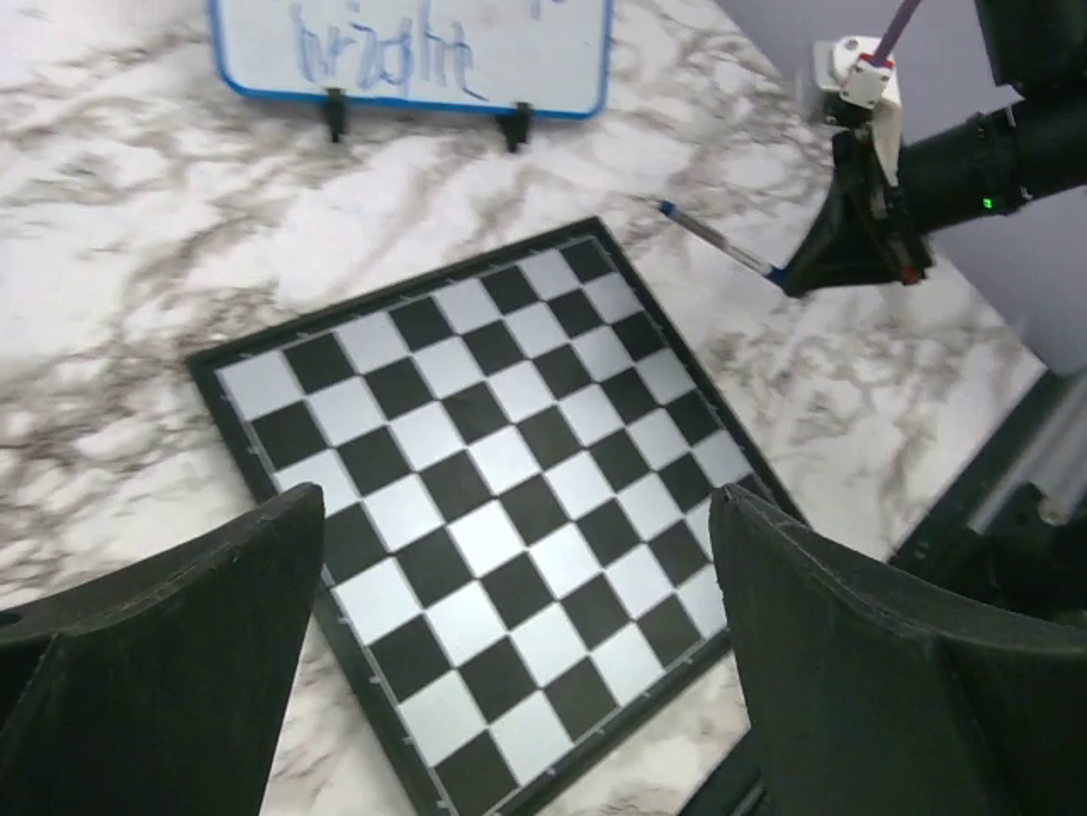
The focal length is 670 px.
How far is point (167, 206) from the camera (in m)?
0.44
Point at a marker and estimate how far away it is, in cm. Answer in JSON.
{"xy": [688, 221], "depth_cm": 57.3}
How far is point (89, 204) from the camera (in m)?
0.42
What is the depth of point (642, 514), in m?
0.44
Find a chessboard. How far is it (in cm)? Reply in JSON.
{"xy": [518, 442], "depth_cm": 42.8}
